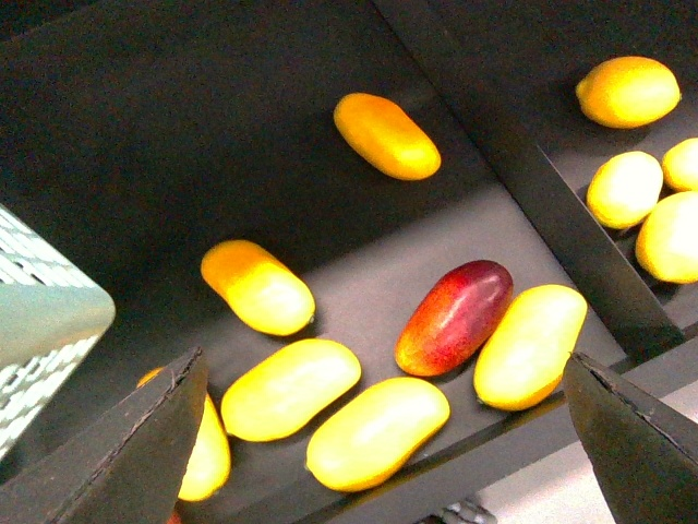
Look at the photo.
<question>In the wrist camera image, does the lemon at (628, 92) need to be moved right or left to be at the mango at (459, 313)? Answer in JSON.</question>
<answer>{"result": "left"}</answer>
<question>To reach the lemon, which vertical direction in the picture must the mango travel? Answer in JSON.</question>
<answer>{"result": "up"}</answer>
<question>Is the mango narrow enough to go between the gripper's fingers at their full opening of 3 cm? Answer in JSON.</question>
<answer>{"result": false}</answer>
